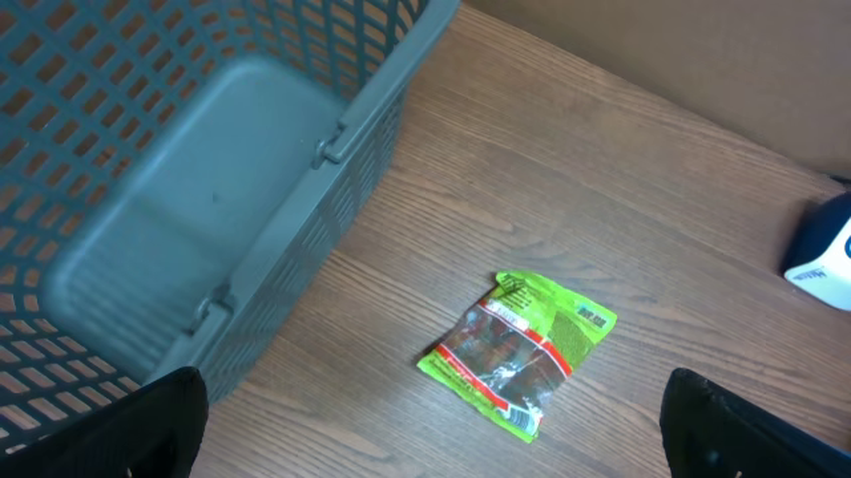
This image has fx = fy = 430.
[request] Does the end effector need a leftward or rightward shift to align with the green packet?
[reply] right
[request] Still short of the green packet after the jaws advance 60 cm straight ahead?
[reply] No.
